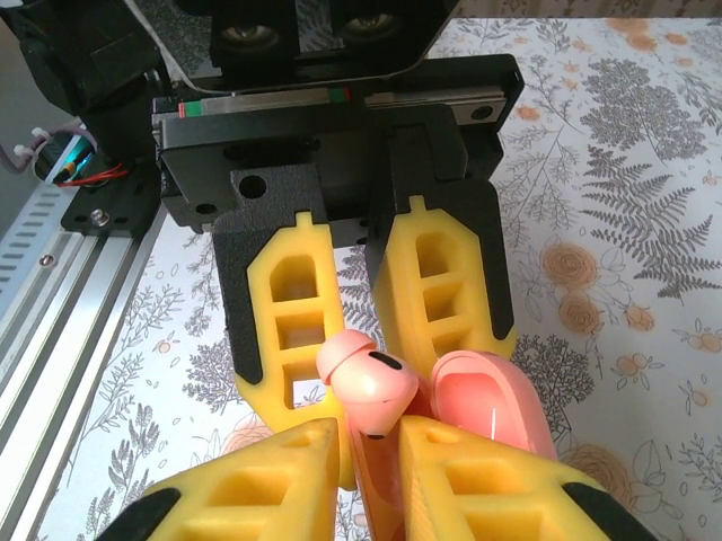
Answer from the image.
Operator: Roughly how far is the surface at (23, 207) from the surface at (31, 188) in the actual scene in cm?
Robot: About 2.3 cm.
Operator: I want to know how far the surface at (217, 378) is from the surface at (571, 476). Measure in cm.
Robot: Close to 25.8 cm.
Operator: Can you measure the surface at (560, 71) to the surface at (94, 469) in cm?
Robot: roughly 52.8 cm
Operator: Of the surface at (140, 312) and the surface at (571, 476), is the latter farther from the camera?
Robot: no
Operator: Report the depth value at the surface at (31, 188). Measure in cm.
Robot: Somewhere near 39.1 cm.
Operator: Would you say the surface at (94, 469) or the surface at (23, 207) is farther from the camera?
Robot: The surface at (23, 207).
